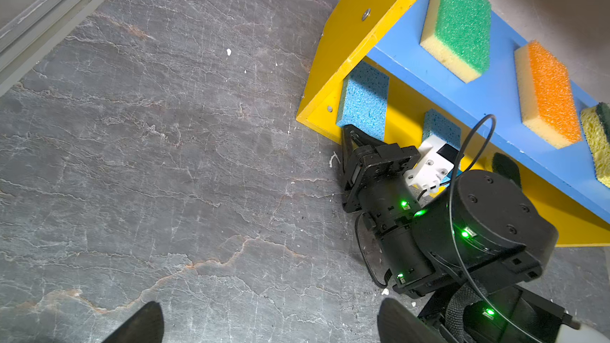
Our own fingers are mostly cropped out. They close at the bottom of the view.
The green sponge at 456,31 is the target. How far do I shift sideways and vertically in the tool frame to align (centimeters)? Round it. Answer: To line the gripper up with the green sponge at 456,31 in its own frame, it should move 19 centimeters right and 11 centimeters up.
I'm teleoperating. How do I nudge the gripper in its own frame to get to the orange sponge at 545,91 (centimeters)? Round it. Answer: Shift 32 centimeters right, 5 centimeters up and 23 centimeters forward.
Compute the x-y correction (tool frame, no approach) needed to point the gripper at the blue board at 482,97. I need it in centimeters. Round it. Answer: It needs 24 centimeters right and 5 centimeters up.
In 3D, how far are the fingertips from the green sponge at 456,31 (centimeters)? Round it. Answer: Estimated at 30 centimeters.
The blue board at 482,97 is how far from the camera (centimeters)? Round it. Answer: Somewhere near 26 centimeters.
